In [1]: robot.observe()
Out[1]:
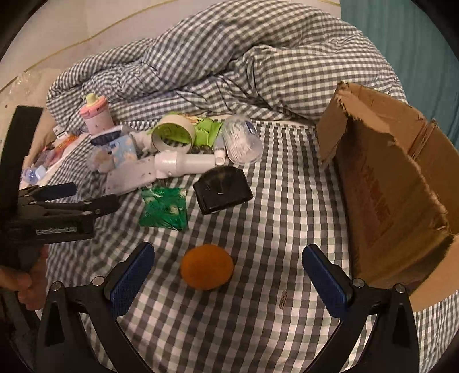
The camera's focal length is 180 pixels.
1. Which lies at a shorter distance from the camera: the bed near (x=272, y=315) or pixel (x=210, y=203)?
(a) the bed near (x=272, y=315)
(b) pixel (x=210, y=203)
a
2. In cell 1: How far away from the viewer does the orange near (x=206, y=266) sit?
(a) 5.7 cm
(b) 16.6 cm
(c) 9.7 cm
b
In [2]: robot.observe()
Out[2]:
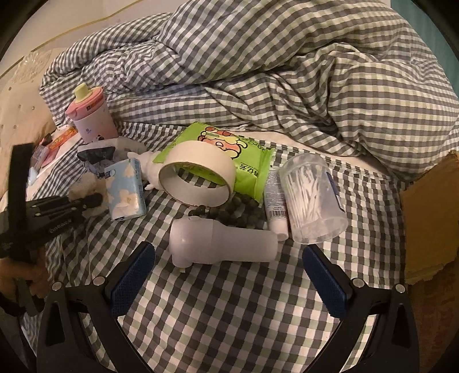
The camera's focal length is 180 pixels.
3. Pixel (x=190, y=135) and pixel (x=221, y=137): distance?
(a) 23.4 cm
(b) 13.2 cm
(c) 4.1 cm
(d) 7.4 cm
c
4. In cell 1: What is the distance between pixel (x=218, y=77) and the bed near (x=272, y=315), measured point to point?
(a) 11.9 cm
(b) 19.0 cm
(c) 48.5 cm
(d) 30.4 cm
c
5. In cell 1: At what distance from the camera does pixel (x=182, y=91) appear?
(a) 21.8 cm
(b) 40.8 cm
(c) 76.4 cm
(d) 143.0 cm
b
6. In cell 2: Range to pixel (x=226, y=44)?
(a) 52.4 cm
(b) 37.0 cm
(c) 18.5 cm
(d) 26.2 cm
c
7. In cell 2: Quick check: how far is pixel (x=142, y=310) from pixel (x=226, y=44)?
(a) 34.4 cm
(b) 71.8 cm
a
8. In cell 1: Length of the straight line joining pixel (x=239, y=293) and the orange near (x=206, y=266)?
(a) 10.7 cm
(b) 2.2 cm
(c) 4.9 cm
c
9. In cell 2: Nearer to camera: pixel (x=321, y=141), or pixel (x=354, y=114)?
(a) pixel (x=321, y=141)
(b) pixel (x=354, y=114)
b
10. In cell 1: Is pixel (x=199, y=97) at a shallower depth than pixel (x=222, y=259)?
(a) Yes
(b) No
b
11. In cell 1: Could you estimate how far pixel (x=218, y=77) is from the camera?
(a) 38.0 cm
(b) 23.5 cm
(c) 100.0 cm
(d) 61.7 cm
a
